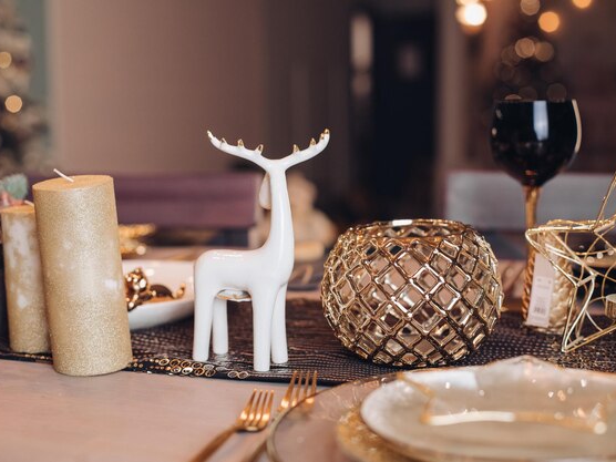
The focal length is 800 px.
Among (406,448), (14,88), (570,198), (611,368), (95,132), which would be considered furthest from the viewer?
(95,132)

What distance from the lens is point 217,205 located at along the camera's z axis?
1.77 metres

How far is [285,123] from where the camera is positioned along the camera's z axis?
6.55 meters

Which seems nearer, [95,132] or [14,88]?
[14,88]

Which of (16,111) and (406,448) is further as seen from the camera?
(16,111)

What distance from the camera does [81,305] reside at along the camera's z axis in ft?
2.50

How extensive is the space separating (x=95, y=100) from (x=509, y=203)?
236 cm

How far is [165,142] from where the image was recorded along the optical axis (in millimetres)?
4373

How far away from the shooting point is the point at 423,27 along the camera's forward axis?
808 centimetres

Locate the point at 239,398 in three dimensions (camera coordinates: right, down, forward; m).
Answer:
(-0.06, 0.15, 0.70)

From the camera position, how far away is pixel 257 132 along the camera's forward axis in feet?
19.6

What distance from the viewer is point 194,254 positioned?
1.42 m

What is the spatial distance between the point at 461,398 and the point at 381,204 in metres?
7.56

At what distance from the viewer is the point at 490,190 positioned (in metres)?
1.77

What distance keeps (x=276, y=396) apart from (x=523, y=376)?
0.22 meters

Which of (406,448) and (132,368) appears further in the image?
(132,368)

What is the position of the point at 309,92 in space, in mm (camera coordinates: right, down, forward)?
(14, -1196, 6895)

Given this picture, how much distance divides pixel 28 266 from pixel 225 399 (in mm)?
293

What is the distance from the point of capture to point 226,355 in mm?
819

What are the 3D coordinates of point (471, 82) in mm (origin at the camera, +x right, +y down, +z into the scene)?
(1154, -1048, 5652)

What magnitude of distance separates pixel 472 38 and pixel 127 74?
2.73 m

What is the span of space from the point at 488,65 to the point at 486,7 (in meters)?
0.40

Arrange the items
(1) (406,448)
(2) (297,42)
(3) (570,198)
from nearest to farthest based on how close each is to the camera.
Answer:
(1) (406,448) < (3) (570,198) < (2) (297,42)
